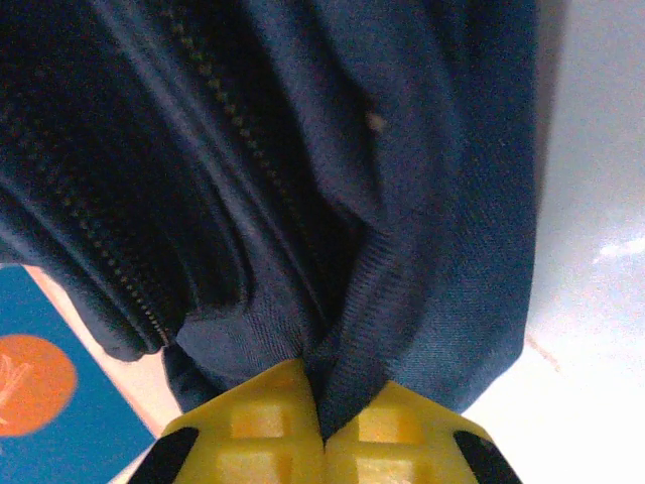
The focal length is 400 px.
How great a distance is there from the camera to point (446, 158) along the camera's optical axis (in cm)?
7.7

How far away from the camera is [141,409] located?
70.7 cm

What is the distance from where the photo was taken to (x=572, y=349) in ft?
0.367

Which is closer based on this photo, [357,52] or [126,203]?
[357,52]

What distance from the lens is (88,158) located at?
9.4cm

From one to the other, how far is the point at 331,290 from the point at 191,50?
6.5 centimetres

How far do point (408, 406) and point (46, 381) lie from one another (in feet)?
2.602

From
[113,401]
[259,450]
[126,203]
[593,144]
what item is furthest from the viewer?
[113,401]

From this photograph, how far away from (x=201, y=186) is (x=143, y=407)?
74.3 cm

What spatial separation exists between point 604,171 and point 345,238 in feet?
0.191

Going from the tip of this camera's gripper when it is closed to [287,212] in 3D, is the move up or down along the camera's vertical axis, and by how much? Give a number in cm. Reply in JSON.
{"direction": "up", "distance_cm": 4.1}

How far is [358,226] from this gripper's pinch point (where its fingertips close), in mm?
38

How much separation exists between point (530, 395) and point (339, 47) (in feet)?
0.424

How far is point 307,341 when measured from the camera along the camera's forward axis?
10.8cm

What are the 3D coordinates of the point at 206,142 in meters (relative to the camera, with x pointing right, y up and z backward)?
(-0.025, 0.022, -0.087)

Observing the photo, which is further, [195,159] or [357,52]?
[195,159]

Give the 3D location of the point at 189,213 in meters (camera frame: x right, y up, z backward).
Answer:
(-0.034, 0.007, -0.105)

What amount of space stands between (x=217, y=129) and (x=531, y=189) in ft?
0.233

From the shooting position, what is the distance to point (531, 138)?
0.273ft

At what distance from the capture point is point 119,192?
0.099 m

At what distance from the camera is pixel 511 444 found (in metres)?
0.159

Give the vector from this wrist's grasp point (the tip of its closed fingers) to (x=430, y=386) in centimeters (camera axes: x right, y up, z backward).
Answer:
(3.1, -0.9, -2.1)

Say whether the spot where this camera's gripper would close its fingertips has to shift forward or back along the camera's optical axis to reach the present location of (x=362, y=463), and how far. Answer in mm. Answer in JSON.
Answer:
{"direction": "back", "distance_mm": 36}

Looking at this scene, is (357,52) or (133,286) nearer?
(357,52)

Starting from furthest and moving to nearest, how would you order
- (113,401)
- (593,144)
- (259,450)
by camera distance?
(113,401) > (593,144) > (259,450)

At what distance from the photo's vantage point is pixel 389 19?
0.223 ft

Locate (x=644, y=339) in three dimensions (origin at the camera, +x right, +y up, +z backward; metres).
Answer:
(0.079, -0.024, -0.095)
